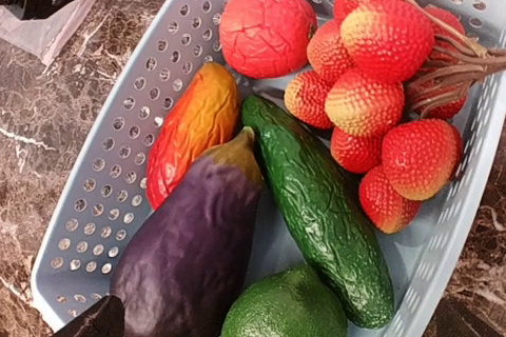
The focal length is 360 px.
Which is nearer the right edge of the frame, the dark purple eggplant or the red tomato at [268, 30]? the red tomato
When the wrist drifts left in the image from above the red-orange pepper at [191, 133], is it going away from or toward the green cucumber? away from
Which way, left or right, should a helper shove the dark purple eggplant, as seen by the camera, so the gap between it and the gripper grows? left
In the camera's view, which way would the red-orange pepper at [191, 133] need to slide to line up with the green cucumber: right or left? right
